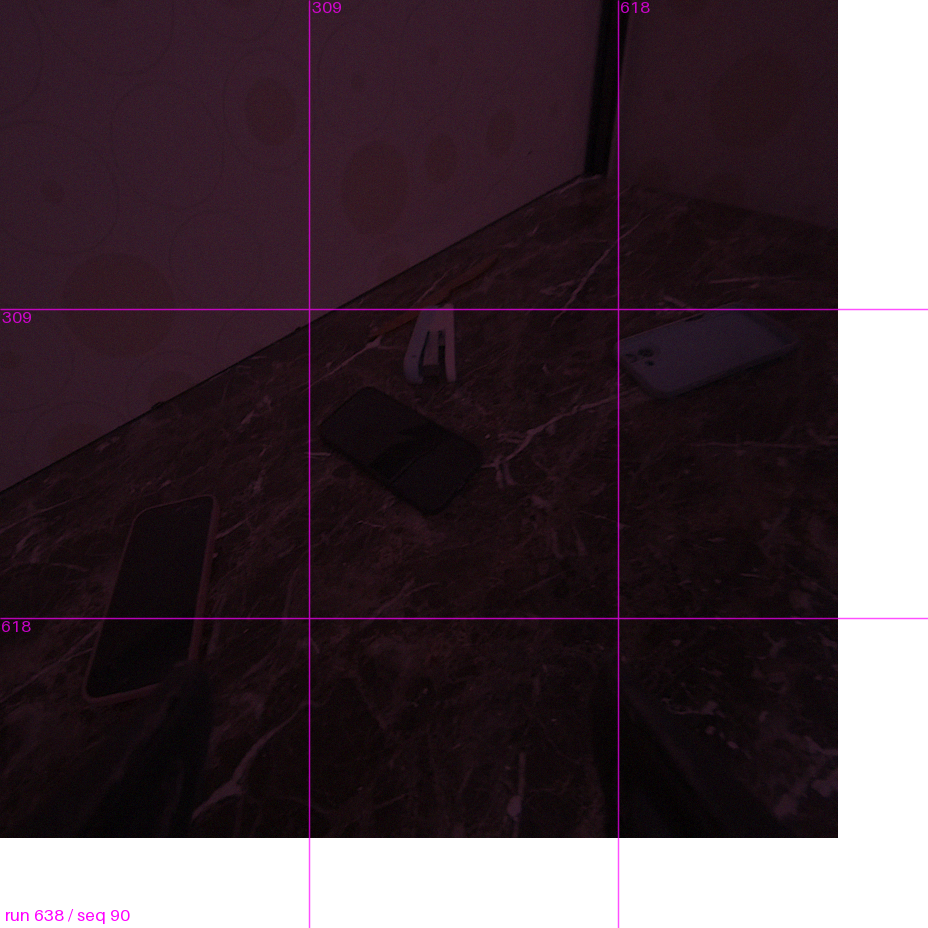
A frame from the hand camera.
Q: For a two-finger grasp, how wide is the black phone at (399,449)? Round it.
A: Close to 0.07 metres.
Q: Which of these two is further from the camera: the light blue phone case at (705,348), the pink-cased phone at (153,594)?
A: The light blue phone case is further.
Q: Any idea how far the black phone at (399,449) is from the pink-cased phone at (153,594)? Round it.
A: Around 0.22 metres, point to point.
